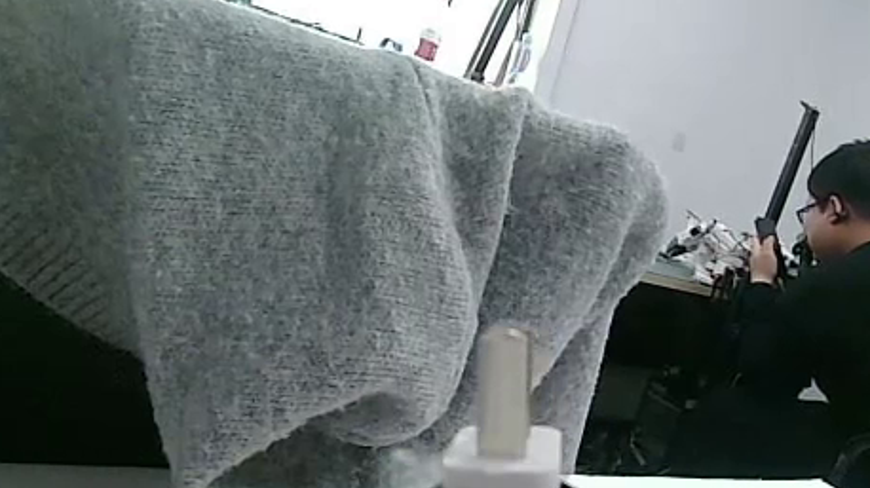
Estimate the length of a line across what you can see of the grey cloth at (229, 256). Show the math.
True span ~ 17.9 cm
Edge pixels: (165, 450), (306, 29)
Span in pixels = sqrt((306 - 165)**2 + (450 - 29)**2) = 444 px
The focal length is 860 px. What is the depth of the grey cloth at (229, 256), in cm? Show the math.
Depth = focal length * true span / span in pixels = 860 * 17.9 / 444 = 34.7 cm
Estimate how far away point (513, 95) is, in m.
0.379
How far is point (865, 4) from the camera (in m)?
2.618
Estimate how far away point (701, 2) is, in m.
2.548
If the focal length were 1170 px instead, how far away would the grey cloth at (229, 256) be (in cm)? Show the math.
Depth = focal length * true span / span in pixels = 1170 * 17.9 / 444 = 47.2 cm
